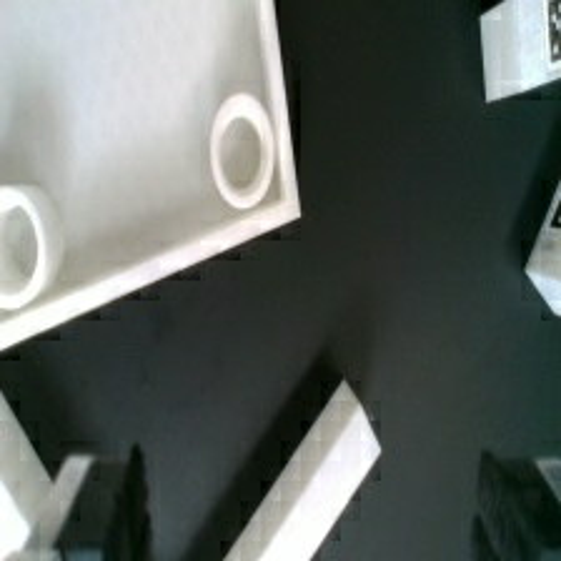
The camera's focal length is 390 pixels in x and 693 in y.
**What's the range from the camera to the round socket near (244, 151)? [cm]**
~22.6 centimetres

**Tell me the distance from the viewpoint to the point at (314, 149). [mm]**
~236 millimetres

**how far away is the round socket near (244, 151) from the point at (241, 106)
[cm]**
~2.8 centimetres

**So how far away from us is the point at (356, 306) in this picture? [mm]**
~248 millimetres

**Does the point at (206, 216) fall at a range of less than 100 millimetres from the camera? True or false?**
False

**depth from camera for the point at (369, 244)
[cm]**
~24.7 centimetres

